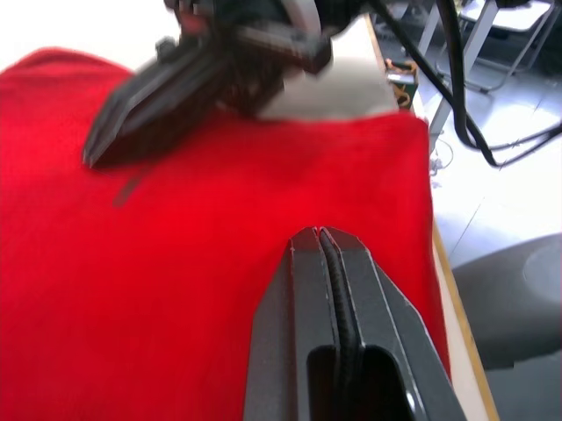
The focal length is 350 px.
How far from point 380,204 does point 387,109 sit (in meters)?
0.100

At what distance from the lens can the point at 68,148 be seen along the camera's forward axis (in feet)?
0.460

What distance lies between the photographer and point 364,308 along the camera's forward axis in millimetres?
63

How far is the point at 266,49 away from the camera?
0.137 m

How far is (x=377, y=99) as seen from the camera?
0.209 meters

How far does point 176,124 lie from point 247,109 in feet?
0.145

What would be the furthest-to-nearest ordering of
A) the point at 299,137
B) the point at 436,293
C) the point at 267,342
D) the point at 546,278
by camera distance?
1. the point at 546,278
2. the point at 299,137
3. the point at 436,293
4. the point at 267,342

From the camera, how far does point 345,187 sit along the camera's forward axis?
0.427 ft

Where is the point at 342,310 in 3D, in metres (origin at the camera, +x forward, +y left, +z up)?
(0.064, -0.011, -0.019)

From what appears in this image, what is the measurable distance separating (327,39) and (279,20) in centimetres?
2.3

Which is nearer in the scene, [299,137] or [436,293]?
[436,293]

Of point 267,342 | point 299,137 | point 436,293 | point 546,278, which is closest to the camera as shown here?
point 267,342

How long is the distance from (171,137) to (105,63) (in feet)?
0.365

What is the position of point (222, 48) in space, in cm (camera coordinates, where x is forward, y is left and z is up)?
(15.1, 2.6, 7.1)

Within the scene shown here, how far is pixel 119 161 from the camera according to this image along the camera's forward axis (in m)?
0.134

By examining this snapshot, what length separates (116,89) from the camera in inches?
5.26

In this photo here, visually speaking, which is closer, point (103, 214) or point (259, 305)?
point (259, 305)

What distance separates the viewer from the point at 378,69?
241 mm

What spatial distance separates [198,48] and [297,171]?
2.85 inches

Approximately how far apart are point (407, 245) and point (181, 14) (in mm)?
136

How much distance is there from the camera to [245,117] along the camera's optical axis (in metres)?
0.164

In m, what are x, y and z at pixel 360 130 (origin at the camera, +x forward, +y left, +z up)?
(0.152, -0.035, 0.035)

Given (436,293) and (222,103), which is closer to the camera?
(436,293)
